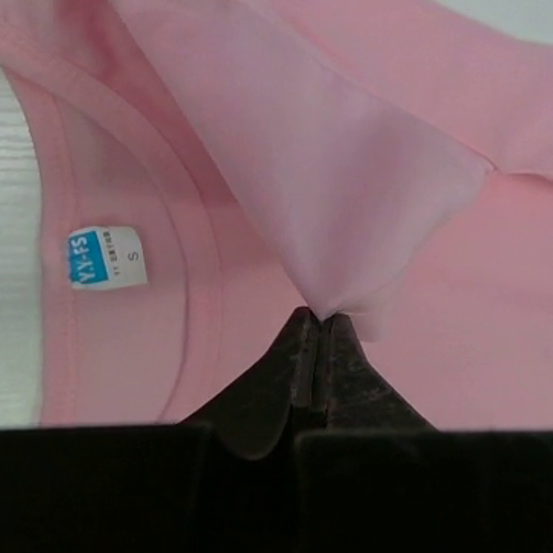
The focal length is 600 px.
How wide does the hand have to open to take the small white neck label at x=107, y=260?
28 mm
How far does the camera sit from the small white neck label at x=107, y=260?
233 mm
